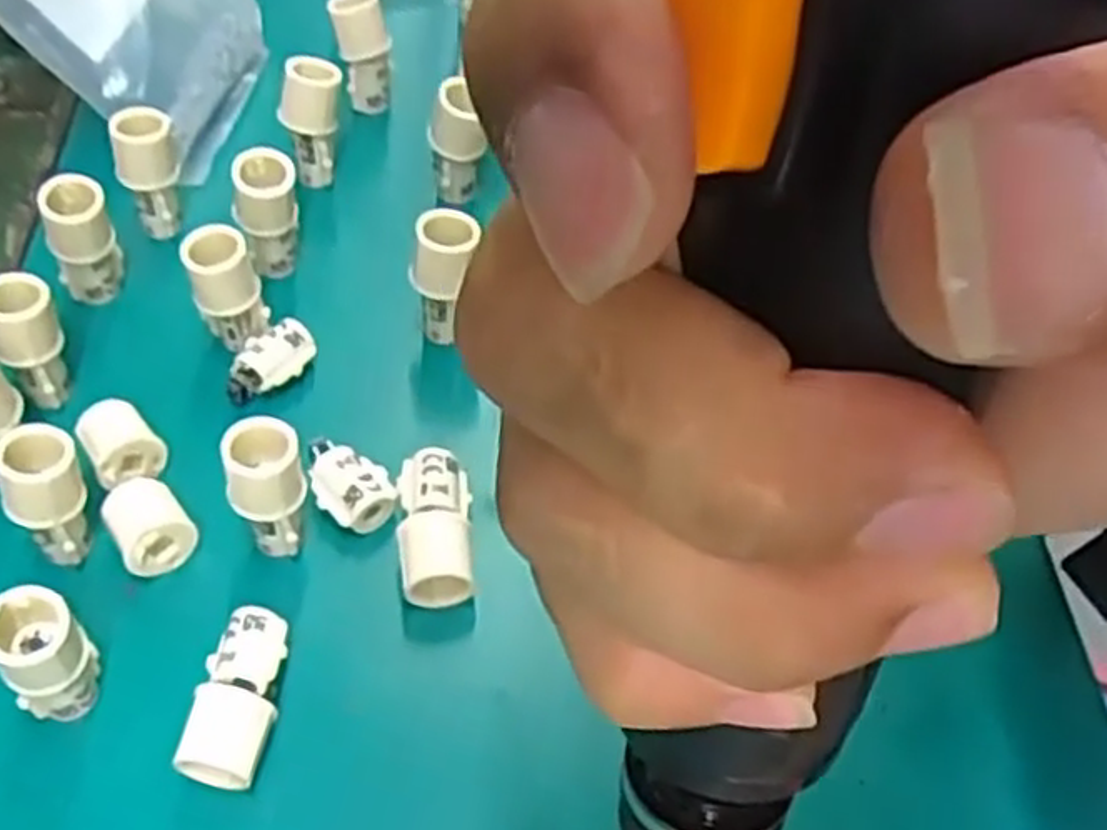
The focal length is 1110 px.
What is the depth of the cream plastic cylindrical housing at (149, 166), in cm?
36.7
